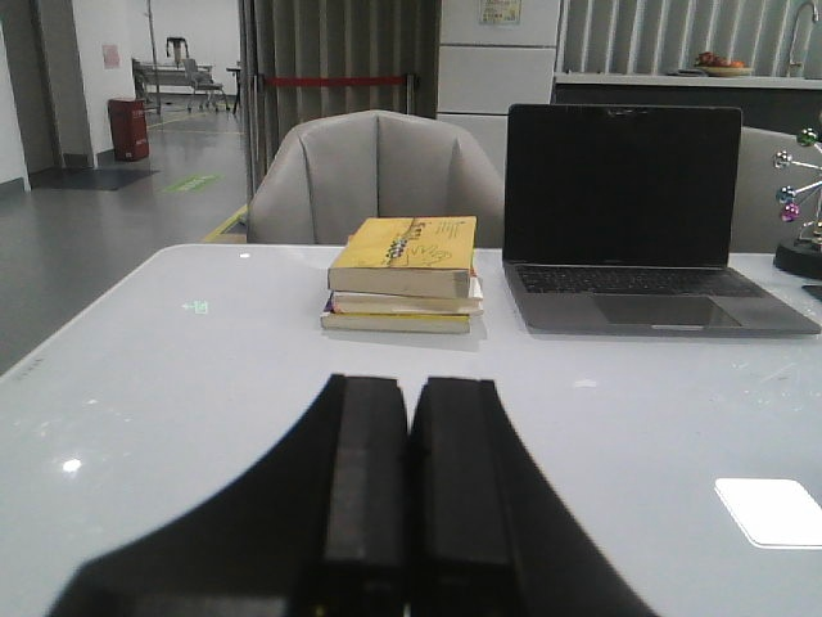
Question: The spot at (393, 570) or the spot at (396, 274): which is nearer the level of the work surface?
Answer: spot at (396, 274)

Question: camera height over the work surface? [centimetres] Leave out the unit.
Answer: 26.9

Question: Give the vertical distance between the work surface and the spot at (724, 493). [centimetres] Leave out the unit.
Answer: 0.0

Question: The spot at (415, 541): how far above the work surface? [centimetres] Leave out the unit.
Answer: 21.5

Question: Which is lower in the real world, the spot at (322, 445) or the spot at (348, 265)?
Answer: spot at (348, 265)

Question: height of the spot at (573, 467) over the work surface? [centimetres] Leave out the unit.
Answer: 0.0

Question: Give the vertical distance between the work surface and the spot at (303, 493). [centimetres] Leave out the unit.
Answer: 21.6

